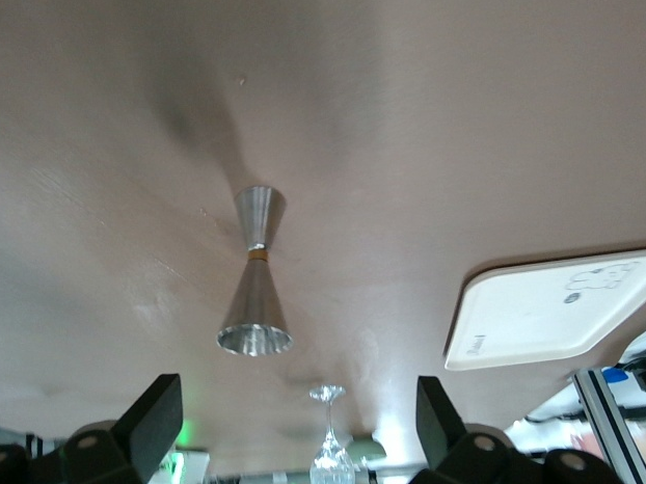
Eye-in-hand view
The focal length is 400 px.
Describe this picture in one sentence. Between two black gripper fingers, a smooth pale surface holds a double-ended metal jigger, a stemmed clear glass and a white tray with rounded corners.
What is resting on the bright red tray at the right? The tray at the right is white, not red, and nothing is seen resting on it.
Tell me the distance from the camera to the jigger at <257, 279>. In centimetres, please. I'd say 27.0cm.
How far are point <463, 189> and the jigger at <257, 279> from each other? In centimetres, please. Straight line: 17.6cm.
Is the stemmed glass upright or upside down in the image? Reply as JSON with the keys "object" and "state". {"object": "stemmed glass", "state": "upside down"}
Which is the far one, point <68, 64> or point <12, 155>? Point <12, 155>, it's more distant.
What is the distance between the camera and point <297, 96>? In centimetres, please. Somewhere near 24.3cm.
